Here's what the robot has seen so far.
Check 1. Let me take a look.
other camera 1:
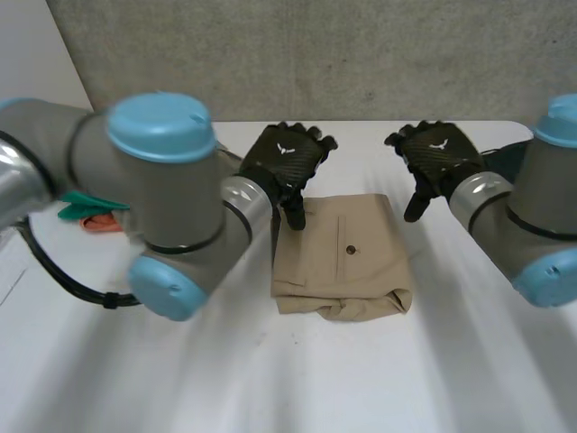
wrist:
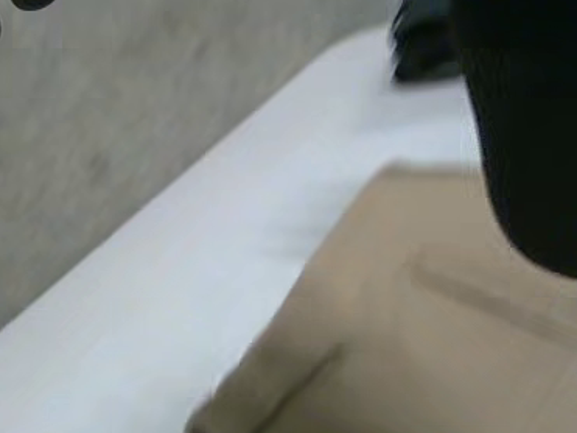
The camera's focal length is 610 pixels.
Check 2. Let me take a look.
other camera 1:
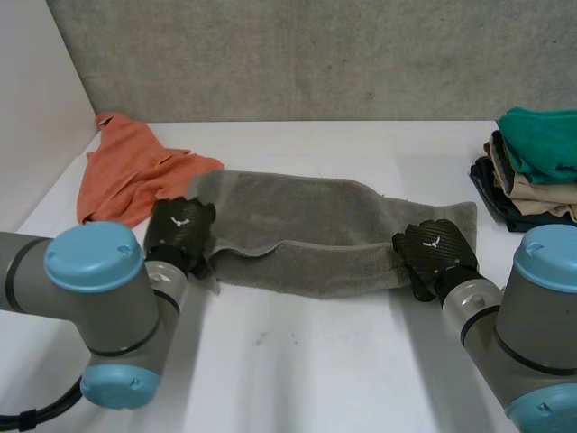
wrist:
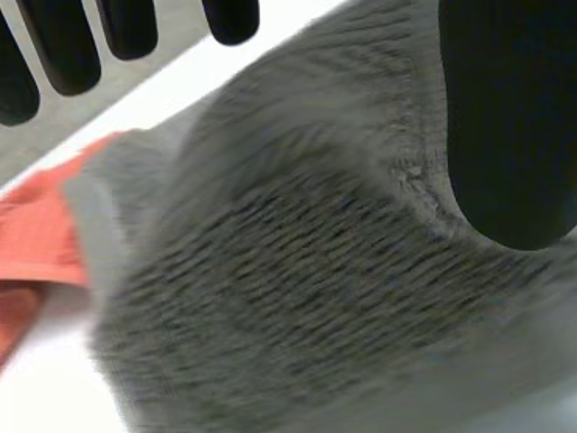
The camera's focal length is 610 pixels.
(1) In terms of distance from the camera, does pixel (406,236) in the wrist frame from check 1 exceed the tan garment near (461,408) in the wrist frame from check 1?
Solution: Yes.
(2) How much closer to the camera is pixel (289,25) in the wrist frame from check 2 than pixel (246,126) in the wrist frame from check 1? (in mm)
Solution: 284 mm.
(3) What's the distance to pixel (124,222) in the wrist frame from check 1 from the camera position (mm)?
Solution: 686 mm.
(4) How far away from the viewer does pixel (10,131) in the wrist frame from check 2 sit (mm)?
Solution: 615 mm.
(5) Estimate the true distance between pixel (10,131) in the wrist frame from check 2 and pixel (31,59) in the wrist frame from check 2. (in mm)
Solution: 80 mm.
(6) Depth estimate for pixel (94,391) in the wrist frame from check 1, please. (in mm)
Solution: 409 mm.
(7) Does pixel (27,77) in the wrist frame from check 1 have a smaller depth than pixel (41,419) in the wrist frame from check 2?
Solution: No.
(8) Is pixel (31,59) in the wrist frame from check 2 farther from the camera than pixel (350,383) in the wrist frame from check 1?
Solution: Yes.
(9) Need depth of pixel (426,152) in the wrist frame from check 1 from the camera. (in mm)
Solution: 478 mm.
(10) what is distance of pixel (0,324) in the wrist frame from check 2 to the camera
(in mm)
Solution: 297 mm.
